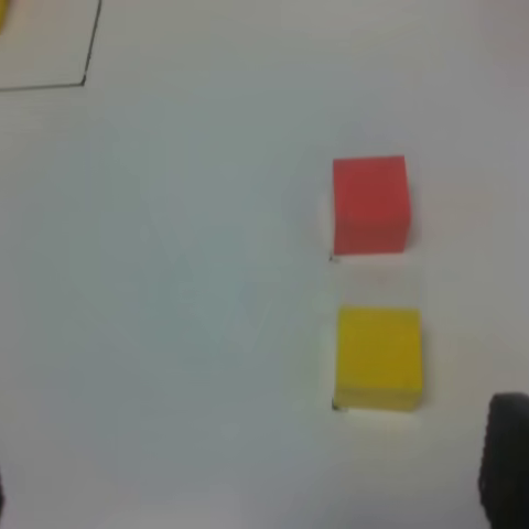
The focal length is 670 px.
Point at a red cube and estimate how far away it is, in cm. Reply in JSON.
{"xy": [370, 203], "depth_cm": 36.6}
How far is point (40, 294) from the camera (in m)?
0.41
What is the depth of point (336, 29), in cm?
48.6
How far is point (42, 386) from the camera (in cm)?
38.3
